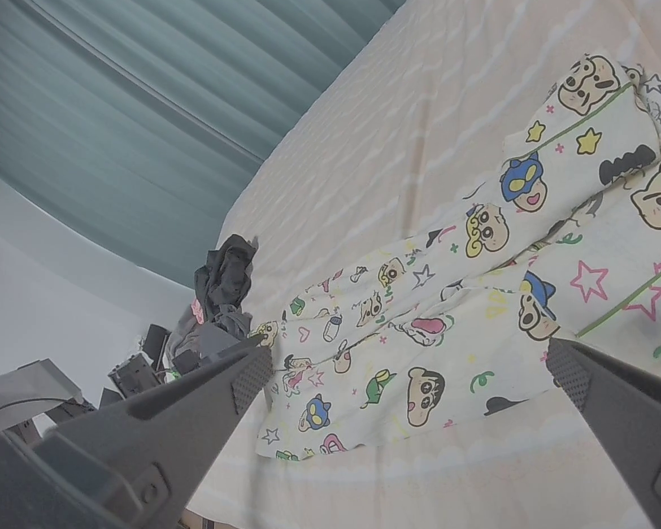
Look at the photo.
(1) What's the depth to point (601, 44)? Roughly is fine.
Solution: 144 mm
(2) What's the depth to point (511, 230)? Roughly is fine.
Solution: 194 mm
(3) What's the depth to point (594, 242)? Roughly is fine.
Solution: 133 mm
